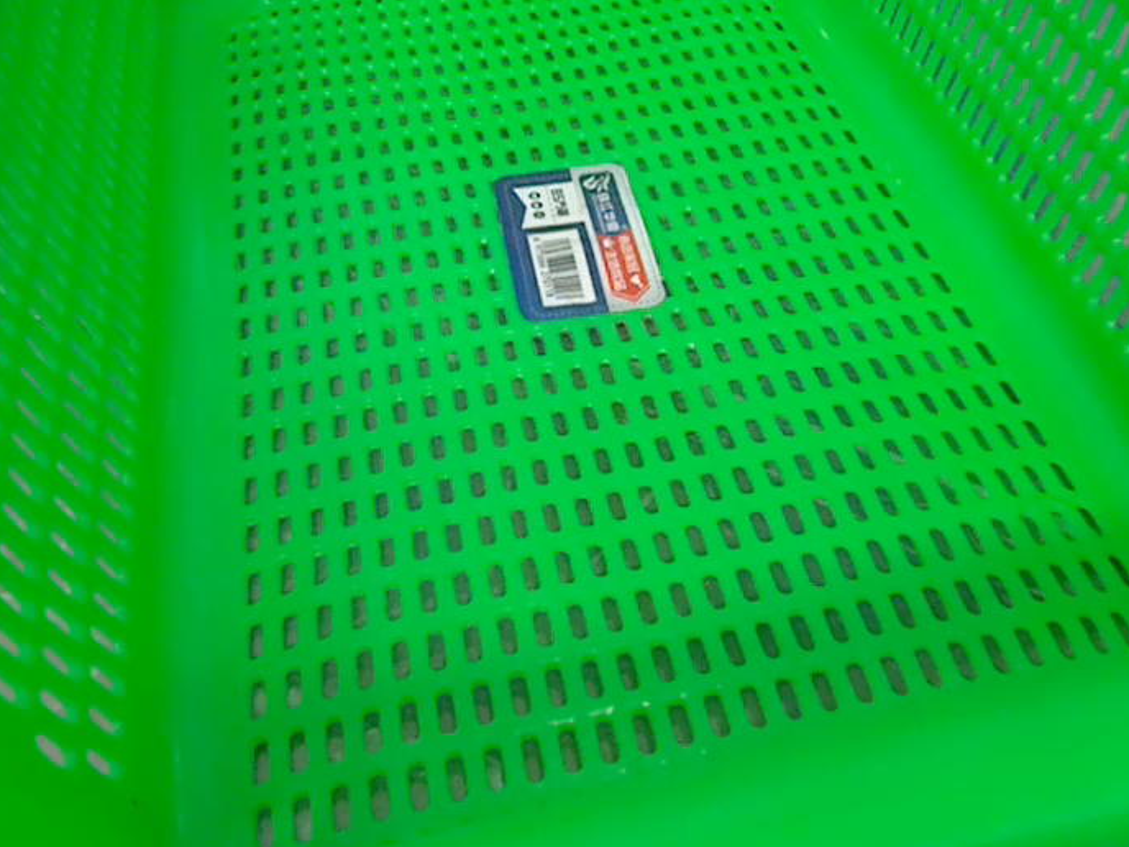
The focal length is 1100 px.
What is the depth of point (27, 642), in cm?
16.2
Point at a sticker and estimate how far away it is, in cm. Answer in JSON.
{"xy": [565, 214], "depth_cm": 28.5}
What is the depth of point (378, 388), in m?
0.248
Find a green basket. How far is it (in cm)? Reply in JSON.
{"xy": [182, 672], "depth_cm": 20.3}
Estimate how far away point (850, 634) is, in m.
0.207
